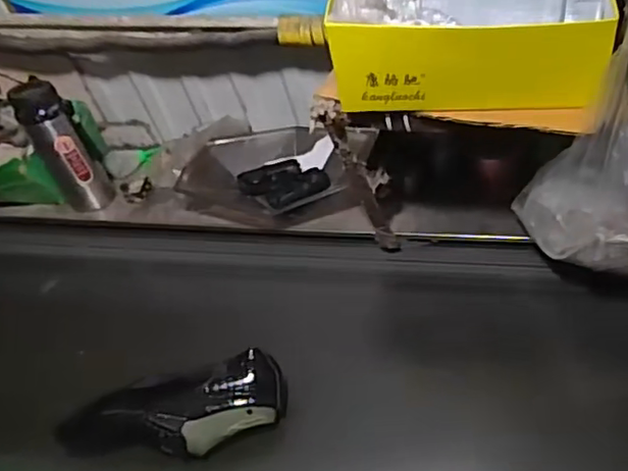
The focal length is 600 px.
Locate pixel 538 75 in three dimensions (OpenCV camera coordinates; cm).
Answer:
(27.1, -19.4, 68.1)

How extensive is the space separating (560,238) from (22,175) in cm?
93.3

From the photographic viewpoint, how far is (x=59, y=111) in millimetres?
1114

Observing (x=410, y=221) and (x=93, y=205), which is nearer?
(x=410, y=221)

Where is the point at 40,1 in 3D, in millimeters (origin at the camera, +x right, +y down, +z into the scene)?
(-442, -395, 1155)

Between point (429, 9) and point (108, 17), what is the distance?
2.017 feet

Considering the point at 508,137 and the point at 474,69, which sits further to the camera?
the point at 508,137

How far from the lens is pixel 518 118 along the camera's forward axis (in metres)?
0.708

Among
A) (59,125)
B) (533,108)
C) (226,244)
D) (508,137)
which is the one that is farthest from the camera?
(226,244)

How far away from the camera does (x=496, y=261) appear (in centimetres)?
93.6

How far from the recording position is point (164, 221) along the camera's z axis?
1.177m

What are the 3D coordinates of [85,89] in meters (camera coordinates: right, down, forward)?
(-0.417, -0.280, 1.285)

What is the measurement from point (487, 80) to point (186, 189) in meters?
0.611

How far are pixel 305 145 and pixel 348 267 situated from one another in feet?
0.879

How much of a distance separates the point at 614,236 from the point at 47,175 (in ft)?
3.186

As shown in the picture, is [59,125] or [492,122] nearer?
[492,122]

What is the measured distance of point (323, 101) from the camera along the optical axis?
810mm

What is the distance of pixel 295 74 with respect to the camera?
1116 millimetres

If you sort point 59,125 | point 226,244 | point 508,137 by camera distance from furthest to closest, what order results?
point 226,244, point 59,125, point 508,137

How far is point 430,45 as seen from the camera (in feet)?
2.309

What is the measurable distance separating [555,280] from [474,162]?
25.1cm

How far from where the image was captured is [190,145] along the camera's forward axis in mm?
1141

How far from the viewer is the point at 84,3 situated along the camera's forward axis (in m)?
1.133
